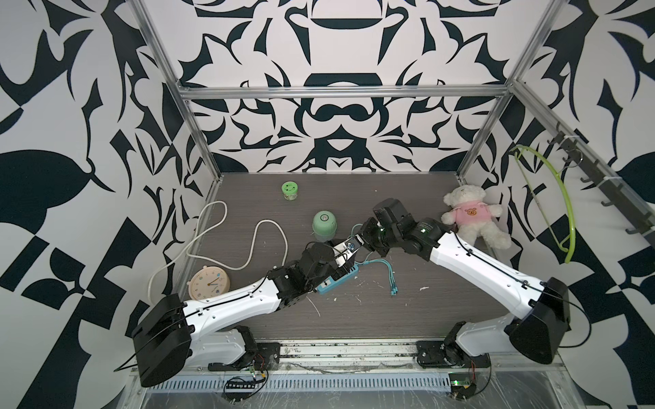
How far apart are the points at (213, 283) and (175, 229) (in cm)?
26.8
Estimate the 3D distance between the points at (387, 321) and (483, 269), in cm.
44.4
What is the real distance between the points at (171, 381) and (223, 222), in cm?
63.9
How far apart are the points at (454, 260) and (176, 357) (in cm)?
50.0
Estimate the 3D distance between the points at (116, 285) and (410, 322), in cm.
84.8
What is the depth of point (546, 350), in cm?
41.3
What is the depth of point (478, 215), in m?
0.973
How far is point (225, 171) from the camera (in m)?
1.245
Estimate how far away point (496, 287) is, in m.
0.451
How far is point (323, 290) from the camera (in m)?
0.852
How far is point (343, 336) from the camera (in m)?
0.788
